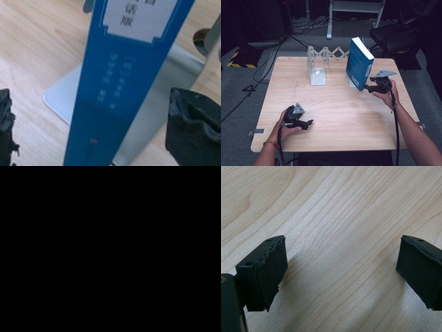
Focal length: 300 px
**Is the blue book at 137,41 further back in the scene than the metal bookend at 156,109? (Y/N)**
N.

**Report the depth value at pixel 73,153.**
17.1 cm.

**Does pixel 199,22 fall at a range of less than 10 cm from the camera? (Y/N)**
N.

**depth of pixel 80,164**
18.1 cm.

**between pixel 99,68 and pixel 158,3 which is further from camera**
Pixel 99,68.

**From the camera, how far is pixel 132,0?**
9.6 cm.

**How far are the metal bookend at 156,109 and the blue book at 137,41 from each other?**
14.0 cm.

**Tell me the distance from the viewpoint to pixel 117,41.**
10.7 cm.

